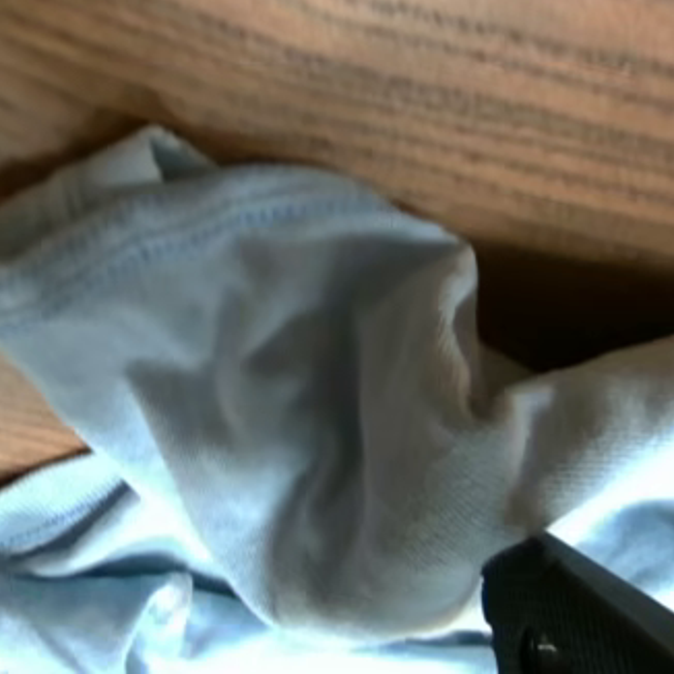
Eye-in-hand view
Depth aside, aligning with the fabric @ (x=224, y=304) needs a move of 0.2 cm to the left and 1.8 cm up.
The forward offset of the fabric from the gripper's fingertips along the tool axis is 4.0 cm.
